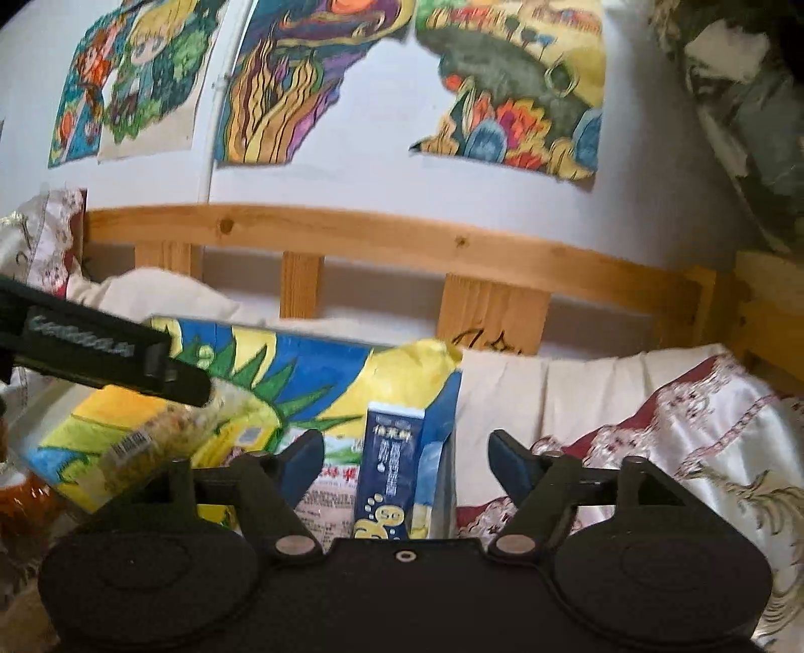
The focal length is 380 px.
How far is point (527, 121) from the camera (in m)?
0.392
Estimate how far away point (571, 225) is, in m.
0.423
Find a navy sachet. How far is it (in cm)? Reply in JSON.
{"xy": [390, 475], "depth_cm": 22.9}
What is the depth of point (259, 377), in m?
0.336
